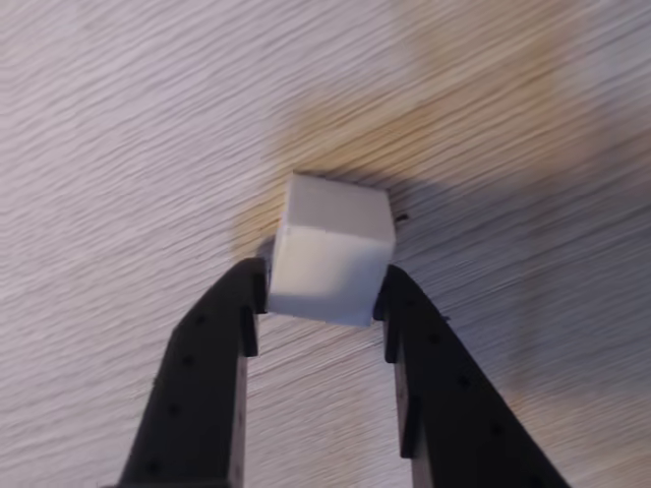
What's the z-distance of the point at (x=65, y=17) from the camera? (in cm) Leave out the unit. 9.6
